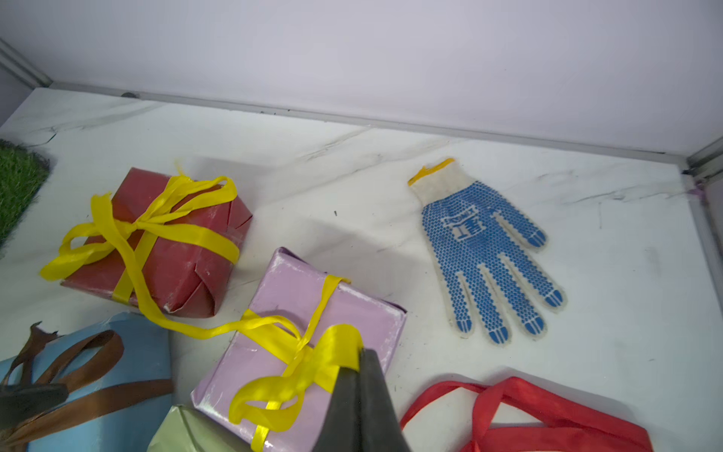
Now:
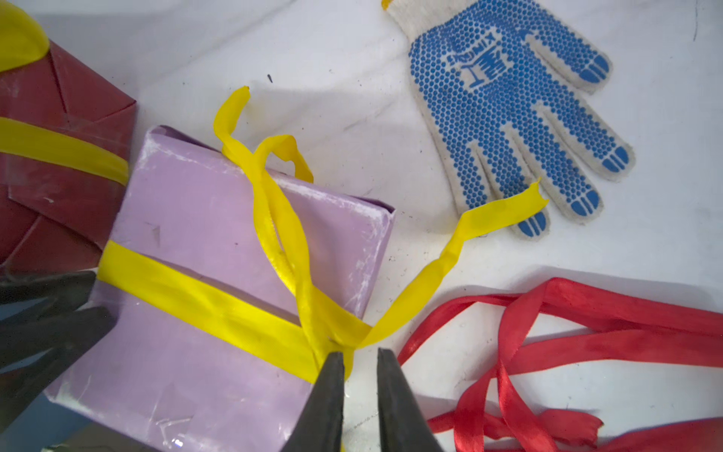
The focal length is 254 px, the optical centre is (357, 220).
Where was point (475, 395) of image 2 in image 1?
out of view
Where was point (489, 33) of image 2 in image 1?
[471, 208]
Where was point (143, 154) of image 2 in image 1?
[274, 263]
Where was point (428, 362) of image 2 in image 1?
[423, 430]
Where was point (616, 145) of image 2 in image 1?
[553, 288]
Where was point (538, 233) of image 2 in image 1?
[502, 341]
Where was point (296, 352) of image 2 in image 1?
hidden
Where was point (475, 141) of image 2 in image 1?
[461, 272]
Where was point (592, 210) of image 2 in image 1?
[539, 331]
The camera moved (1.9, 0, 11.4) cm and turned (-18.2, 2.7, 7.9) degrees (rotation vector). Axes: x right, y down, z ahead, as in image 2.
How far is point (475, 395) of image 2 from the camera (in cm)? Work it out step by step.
In image 1: out of view, so can't triangulate
Estimated depth: about 16.8 cm
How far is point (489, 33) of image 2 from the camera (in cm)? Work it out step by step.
In image 1: (471, 208)
Lens distortion: small, but non-square pixels can throw off triangulation
Estimated depth: about 19.6 cm
